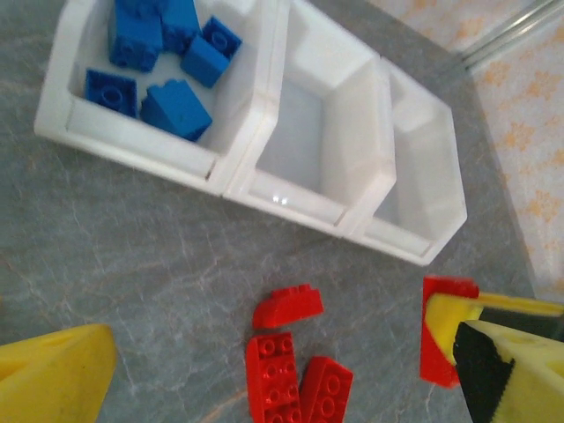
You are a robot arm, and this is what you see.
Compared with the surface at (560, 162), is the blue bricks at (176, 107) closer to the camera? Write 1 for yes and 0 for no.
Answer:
1
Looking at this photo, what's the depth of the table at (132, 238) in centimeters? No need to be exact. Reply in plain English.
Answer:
Approximately 24 cm.
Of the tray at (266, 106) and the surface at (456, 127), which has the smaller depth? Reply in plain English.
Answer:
the tray at (266, 106)
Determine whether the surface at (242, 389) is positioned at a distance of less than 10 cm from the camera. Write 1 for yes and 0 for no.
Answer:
0
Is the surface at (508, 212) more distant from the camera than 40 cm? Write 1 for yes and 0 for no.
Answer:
1
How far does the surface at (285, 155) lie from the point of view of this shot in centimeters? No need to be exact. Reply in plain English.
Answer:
34 cm or so.
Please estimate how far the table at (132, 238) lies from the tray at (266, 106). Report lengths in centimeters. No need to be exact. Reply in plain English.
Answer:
It's about 13 cm.
